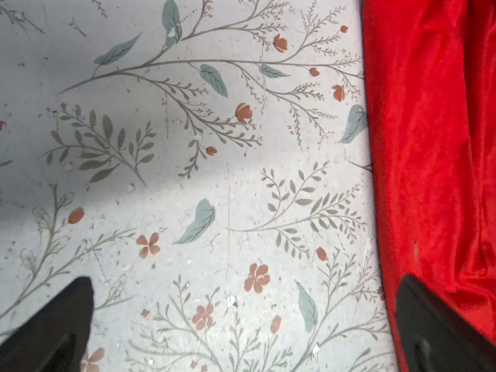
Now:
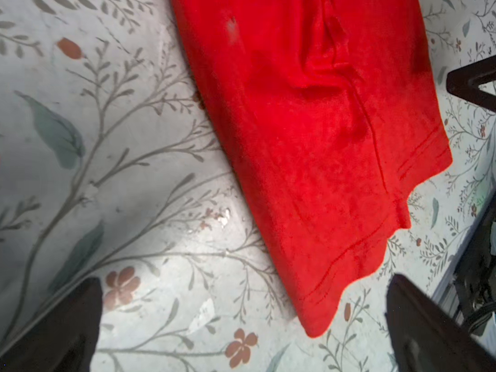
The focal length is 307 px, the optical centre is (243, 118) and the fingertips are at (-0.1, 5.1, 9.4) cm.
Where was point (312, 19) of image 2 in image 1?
[469, 241]
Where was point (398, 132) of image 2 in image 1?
out of view
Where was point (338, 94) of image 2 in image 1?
[482, 302]
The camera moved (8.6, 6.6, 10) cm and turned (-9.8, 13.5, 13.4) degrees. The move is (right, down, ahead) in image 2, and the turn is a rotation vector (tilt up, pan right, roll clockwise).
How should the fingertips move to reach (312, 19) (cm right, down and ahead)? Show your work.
Match in image 1: (469, 241)
Lens distortion: small, but non-square pixels can throw off triangulation
Depth ≈ 19.4 cm
Right of the camera ≈ 4.4 cm
Down from the camera ≈ -5.9 cm
From the fingertips = (right, down, depth) − fingertips = (4.4, -5.9, 19.4) − (-0.1, 5.1, 9.4) = (4.5, -11.0, 10.0) cm
If I closed now, would that point be between the fingertips? no
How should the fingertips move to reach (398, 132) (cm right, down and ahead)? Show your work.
Match in image 1: out of view, so can't triangulate
Depth ≈ 24.1 cm
Right of the camera = (x − centre x) × depth / focal length = (398 − 243) × 24.1 / 307 = 12.2 cm
Down from the camera = (y − centre y) × depth / focal length = (132 − 118) × 24.1 / 307 = 1.1 cm
From the fingertips = (right, down, depth) − fingertips = (12.2, 1.1, 24.1) − (-0.1, 5.1, 9.4) = (12.3, -4.0, 14.7) cm
If I closed now, would that point be between the fingertips? no
